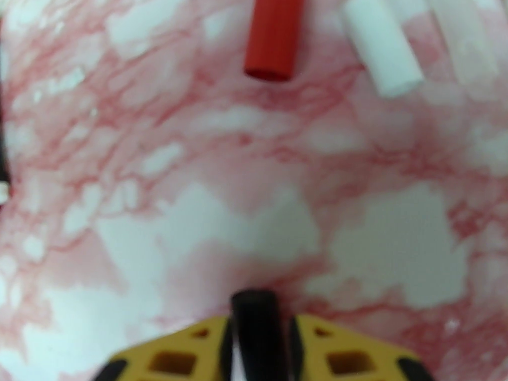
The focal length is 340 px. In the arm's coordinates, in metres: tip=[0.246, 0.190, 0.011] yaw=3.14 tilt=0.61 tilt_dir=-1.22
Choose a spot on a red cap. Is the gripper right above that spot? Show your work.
Red cap: at (275, 25)
Spot straight below the gripper: (272, 330)
Error right in the image ≈ 0.003 m
Error up in the image ≈ 0.092 m
Image right, in the arm's axes = (cos(yaw), sin(yaw)) = (cos(3.14), sin(3.14)) = (-1.000, 0.002)
Image up, in the arm's axes = (-sin(yaw), cos(yaw)) = (-0.002, -1.000)
Move = error right · image right + error up · image up = 0.003 · (-1.000, 0.002) + 0.092 · (-0.002, -1.000) = (-0.003, -0.092) m
Target = tip + move = (0.246, 0.190) + (-0.003, -0.092) = (0.243, 0.098) m
Length of the move = √((-0.003)² + (-0.092)²) = 0.092 m
Lined up (within 0.02 m)? 0.092 ≥ 0.02, so no
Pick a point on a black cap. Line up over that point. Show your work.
Black cap: at (261, 346)
Spot straight below the gripper: (272, 330)
Error right in the image ≈ -0.003 m
Error up in the image ≈ -0.006 m
Image right, in the arm's axes = (cos(yaw), sin(yaw)) = (cos(3.14), sin(3.14)) = (-1.000, 0.002)
Image up, in the arm's axes = (-sin(yaw), cos(yaw)) = (-0.002, -1.000)
Move = error right · image right + error up · image up = -0.003 · (-1.000, 0.002) + (-0.006) · (-0.002, -1.000) = (0.003, 0.006) m
Target = tip + move = (0.246, 0.190) + (0.003, 0.006) = (0.249, 0.196) m
Length of the move = √(0.003² + 0.006²) = 0.007 m
Lined up already (within 0.02 m)? 0.007 < 0.02, so yes
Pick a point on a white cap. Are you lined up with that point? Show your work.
White cap: at (381, 45)
Spot straight below the gripper: (272, 330)
Error right in the image ≈ 0.034 m
Error up in the image ≈ 0.083 m
Image right, in the arm's axes = (cos(yaw), sin(yaw)) = (cos(3.14), sin(3.14)) = (-1.000, 0.002)
Image up, in the arm's axes = (-sin(yaw), cos(yaw)) = (-0.002, -1.000)
Move = error right · image right + error up · image up = 0.034 · (-1.000, 0.002) + 0.083 · (-0.002, -1.000) = (-0.034, -0.083) m
Target = tip + move = (0.246, 0.190) + (-0.034, -0.083) = (0.212, 0.107) m
Length of the move = √((-0.034)² + (-0.083)²) = 0.090 m
Lined up (within 0.02 m)? 0.090 ≥ 0.02, so no
